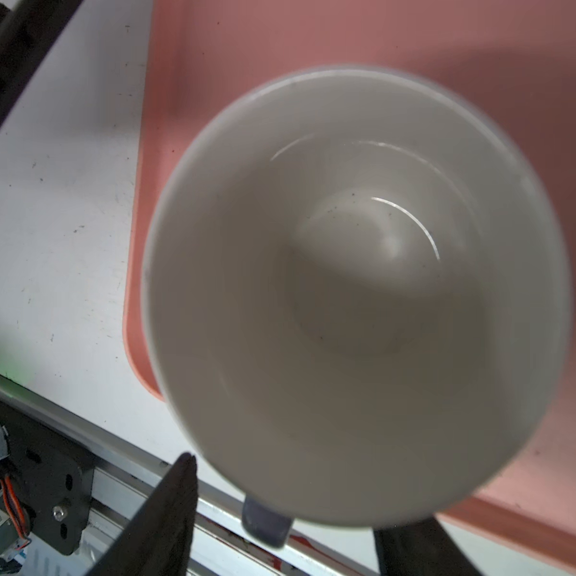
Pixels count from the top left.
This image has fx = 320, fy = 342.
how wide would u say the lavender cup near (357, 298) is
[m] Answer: 0.086m
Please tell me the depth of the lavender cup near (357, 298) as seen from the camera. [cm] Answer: 13.6cm
